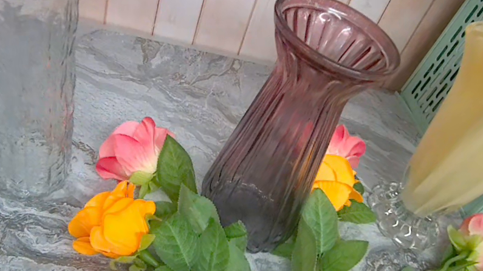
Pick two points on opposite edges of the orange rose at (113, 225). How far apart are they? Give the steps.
Physical size: about 5.3 cm
Opposite edges: (87, 203), (139, 247)
Size in pixels = sqrt((139 - 87)^2 + (247 - 203)^2) = 68 px
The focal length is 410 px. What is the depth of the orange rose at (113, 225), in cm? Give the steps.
Depth = focal length * physical size / size in pixels = 410 * 5.3 / 68 = 32.0 cm
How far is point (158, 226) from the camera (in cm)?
34.2
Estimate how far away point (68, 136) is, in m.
0.351
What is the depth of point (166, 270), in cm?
32.6
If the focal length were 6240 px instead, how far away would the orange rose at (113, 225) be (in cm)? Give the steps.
Depth = focal length * physical size / size in pixels = 6240 * 5.3 / 68 = 486.4 cm
